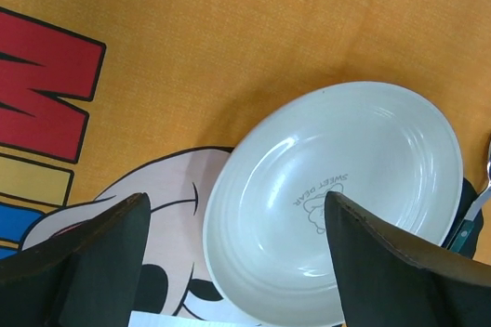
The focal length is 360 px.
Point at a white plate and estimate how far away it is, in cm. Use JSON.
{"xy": [372, 141], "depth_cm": 26.1}
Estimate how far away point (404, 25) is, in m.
0.239
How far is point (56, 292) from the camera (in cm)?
7.5
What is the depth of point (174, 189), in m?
0.245
